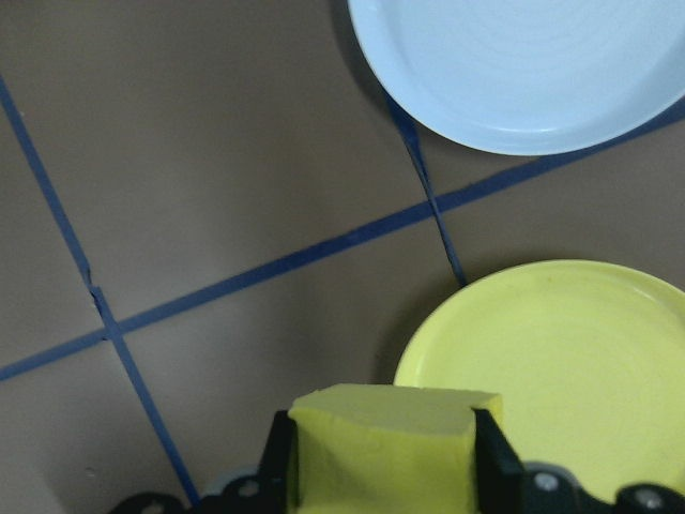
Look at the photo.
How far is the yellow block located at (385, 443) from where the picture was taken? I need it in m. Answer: 0.137m.
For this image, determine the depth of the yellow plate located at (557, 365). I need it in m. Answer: 0.299m.
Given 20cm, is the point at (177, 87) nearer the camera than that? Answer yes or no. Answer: No.
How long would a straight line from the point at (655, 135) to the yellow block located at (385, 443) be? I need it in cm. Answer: 23.2cm.
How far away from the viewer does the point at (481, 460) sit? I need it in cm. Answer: 13.5cm.
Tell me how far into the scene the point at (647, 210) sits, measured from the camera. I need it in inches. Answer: 10.7in.
